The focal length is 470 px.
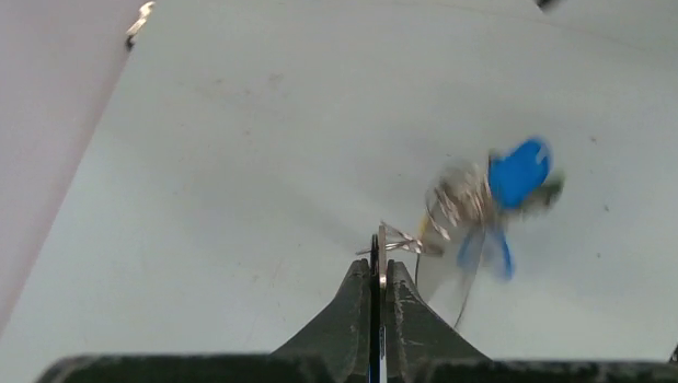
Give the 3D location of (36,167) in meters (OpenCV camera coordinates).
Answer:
(-0.396, -0.030, 0.662)

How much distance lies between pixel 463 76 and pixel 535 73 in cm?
5.9

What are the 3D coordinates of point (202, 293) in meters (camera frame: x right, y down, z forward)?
(-0.142, 0.108, 0.508)

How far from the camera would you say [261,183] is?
494mm

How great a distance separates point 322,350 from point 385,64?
39.3 cm

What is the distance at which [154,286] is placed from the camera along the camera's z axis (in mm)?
551

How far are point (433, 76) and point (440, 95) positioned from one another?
0.021 meters

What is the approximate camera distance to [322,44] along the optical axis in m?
0.488

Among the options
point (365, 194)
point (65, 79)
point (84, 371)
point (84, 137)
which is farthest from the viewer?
point (84, 137)

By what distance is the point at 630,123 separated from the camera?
1.028ft

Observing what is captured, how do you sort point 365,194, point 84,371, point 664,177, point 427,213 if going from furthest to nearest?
1. point 365,194
2. point 427,213
3. point 664,177
4. point 84,371

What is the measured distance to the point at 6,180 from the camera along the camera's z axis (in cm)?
64.4

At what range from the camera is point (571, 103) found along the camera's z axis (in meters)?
0.339

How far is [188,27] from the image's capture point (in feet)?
2.021

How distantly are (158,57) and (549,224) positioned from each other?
0.531 metres

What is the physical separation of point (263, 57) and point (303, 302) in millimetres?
271

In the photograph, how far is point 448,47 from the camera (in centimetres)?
40.6

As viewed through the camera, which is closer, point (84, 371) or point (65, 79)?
point (84, 371)

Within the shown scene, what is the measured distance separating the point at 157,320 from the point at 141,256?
81 mm

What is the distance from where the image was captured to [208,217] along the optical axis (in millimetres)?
527

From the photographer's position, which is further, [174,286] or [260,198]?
[174,286]

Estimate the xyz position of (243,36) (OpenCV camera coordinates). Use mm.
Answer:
(-106, -176, 556)

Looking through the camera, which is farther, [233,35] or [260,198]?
[233,35]
